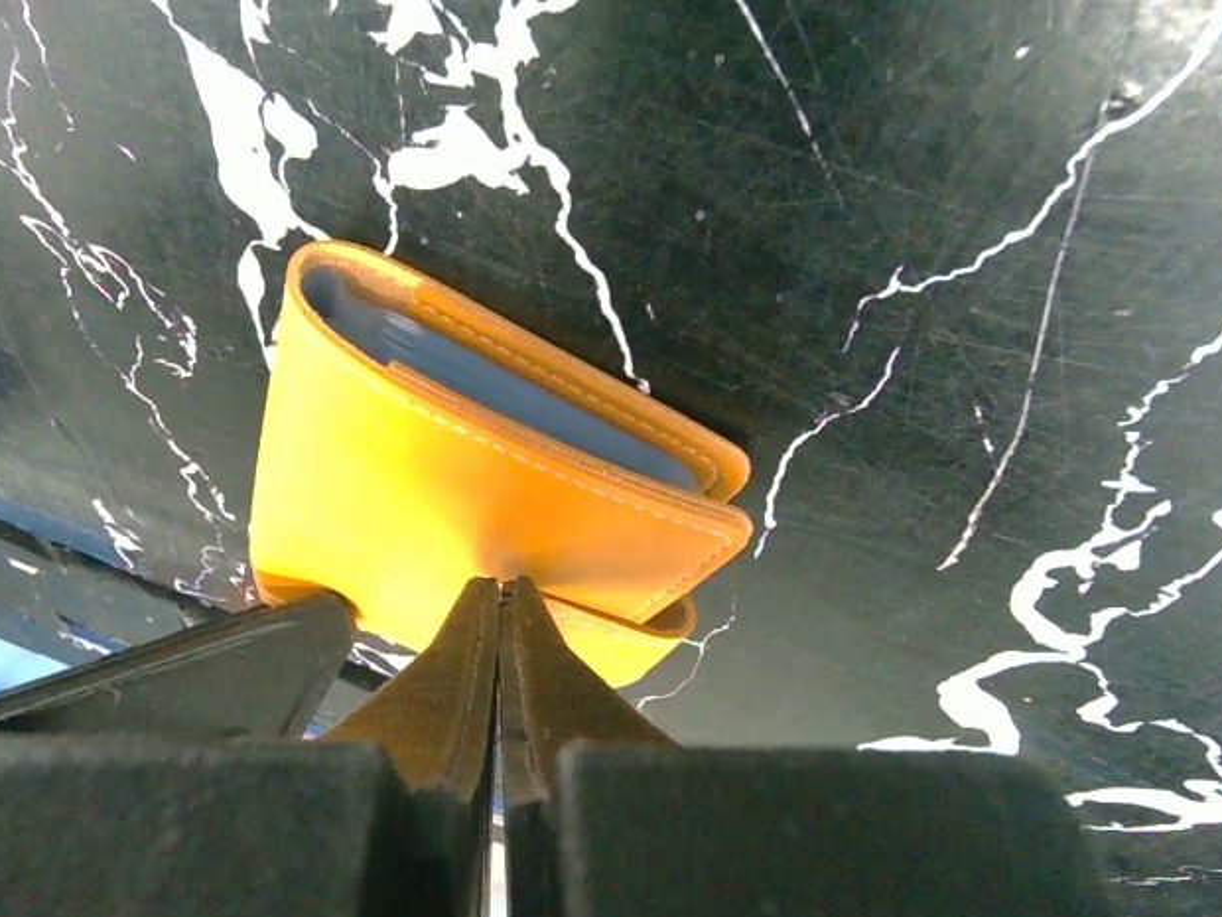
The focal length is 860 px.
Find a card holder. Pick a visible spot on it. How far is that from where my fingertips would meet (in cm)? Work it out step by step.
Where the fingertips would meet: at (499, 592), depth ≈ 14.9 cm
Card holder: at (464, 462), depth ≈ 12.2 cm
Forward = object depth − fingertip depth = 12.2 − 14.9 = -2.7 cm
Right of the fingertips ≈ -0.5 cm
Down from the fingertips ≈ -2.2 cm
Straight-line distance = √(forward² + right² + down²) = √((-2.7)² + (-0.5)² + (-2.2)²) = 3.5 cm
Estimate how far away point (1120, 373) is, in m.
0.100
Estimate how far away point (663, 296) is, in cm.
11.4
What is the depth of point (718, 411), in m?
0.127
